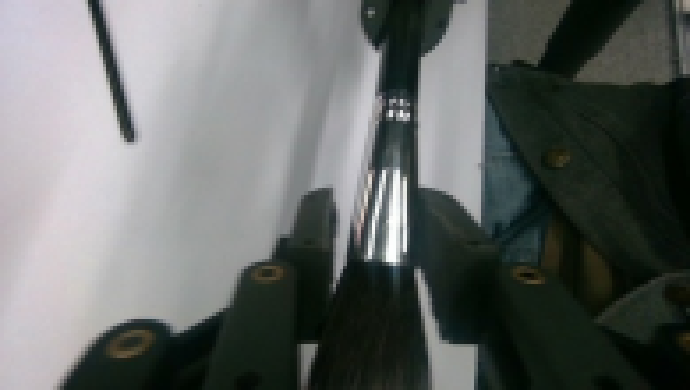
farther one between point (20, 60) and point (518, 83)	point (518, 83)
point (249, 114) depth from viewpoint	193 millimeters
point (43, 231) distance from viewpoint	172 millimeters
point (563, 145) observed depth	272 millimeters
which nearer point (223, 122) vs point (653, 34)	point (223, 122)
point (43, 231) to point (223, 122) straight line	102 millimeters
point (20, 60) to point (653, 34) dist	1089 millimeters
